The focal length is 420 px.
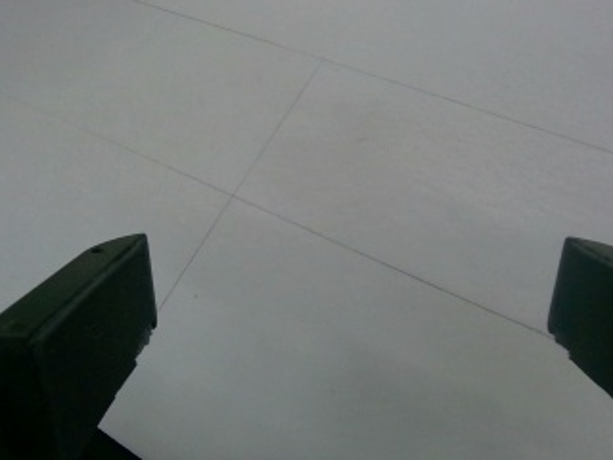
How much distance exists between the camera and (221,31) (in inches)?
9.50

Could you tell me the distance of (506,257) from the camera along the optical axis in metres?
0.17

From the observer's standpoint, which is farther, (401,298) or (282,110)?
(282,110)

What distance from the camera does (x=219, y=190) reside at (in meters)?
0.20

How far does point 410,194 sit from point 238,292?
0.288 feet

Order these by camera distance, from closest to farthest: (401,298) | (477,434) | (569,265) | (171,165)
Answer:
(569,265) → (477,434) → (401,298) → (171,165)

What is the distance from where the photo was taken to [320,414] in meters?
0.16

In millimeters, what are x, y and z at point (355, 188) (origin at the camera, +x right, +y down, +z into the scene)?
(23, -19, 192)

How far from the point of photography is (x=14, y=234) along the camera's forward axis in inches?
7.91

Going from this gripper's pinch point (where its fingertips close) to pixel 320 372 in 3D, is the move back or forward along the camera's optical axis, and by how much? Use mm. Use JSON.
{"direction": "forward", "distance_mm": 50}

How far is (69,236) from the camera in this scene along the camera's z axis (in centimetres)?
19.7

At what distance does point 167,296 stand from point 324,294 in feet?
0.22

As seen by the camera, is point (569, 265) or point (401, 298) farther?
point (401, 298)

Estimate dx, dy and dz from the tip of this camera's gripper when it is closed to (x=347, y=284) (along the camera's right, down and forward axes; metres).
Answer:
(0.007, 0.016, 0.063)

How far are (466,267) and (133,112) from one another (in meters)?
0.18

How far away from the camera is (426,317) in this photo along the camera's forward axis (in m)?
0.17

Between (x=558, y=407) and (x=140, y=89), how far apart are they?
0.803ft

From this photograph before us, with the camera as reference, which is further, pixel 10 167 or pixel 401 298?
pixel 10 167

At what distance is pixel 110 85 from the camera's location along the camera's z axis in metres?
0.23

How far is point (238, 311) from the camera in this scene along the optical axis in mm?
175

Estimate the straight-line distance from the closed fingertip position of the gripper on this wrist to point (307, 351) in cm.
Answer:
6.9

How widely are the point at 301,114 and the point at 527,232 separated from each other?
0.12m

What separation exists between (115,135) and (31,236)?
0.07 m

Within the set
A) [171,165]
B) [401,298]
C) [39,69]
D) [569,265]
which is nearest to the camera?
[569,265]

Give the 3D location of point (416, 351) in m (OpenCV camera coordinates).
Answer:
(0.043, 0.047, 0.161)

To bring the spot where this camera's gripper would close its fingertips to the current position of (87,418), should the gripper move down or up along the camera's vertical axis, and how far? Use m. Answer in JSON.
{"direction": "down", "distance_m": 0.024}

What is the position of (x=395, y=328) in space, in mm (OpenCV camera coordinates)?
(36, 39, 166)
